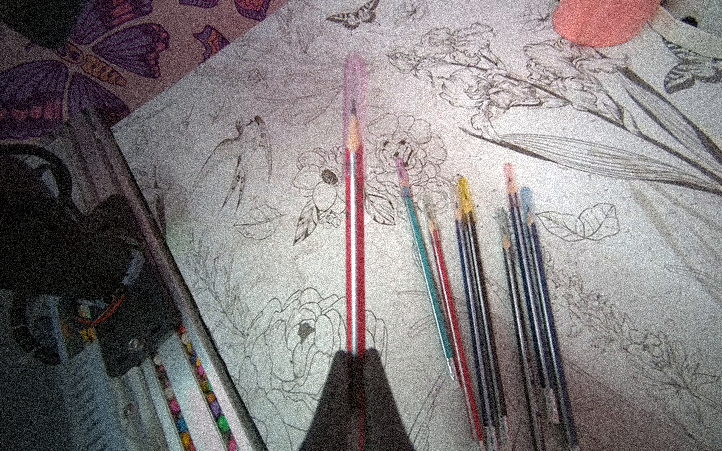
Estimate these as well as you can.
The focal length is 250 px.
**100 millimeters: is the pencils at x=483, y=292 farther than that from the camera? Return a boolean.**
true

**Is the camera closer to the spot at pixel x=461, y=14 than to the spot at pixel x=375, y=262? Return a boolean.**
false

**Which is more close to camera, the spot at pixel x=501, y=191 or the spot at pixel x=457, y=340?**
spot at pixel x=457, y=340

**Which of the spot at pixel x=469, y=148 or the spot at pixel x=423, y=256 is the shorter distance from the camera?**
spot at pixel x=423, y=256

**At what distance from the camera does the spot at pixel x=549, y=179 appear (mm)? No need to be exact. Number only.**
249

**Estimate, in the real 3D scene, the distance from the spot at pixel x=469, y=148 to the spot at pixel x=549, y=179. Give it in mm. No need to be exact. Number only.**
80

